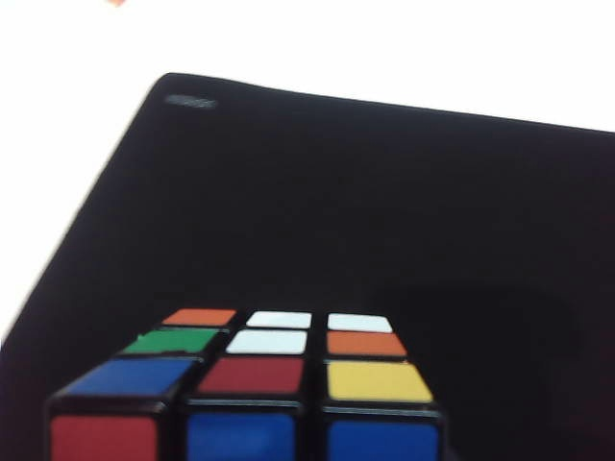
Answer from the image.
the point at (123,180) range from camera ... 27 centimetres
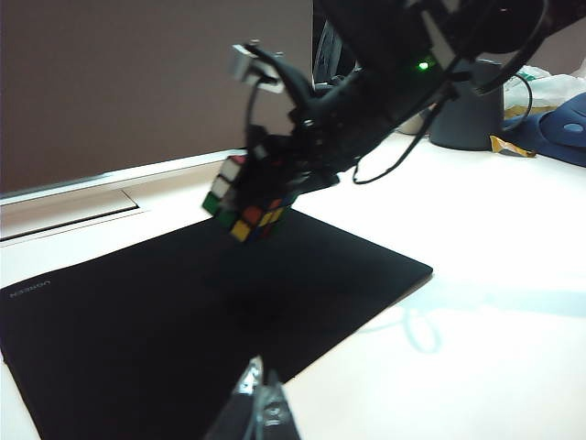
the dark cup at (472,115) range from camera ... 83 centimetres
